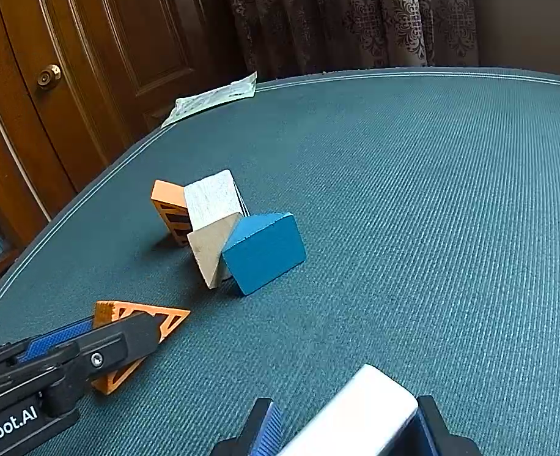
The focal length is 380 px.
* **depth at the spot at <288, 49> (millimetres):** 846
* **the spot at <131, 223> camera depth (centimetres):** 31.3
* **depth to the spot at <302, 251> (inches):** 7.6
